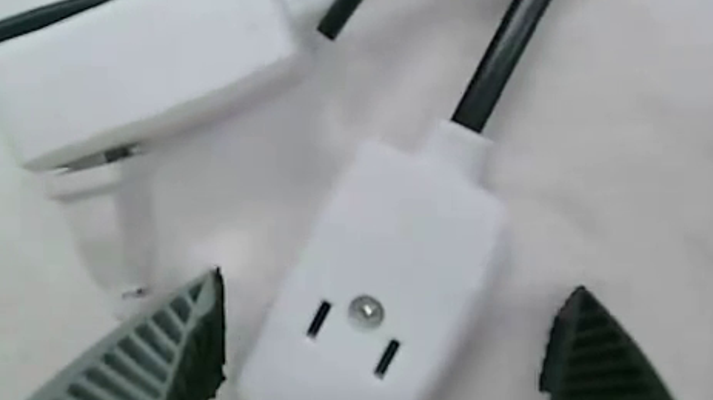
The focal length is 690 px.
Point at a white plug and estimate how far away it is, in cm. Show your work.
Location: (373, 314)
Edges: (307, 243), (467, 332)
Span in the image = √((467 - 307)² + (332 - 243)²) = 183 px
Physical span ≈ 2.7 cm
Depth = focal length × physical span / span in the image = 690 × 2.7 / 183 = 10.2 cm
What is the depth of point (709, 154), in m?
0.111
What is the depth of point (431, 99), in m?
0.122
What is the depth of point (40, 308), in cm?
14.8
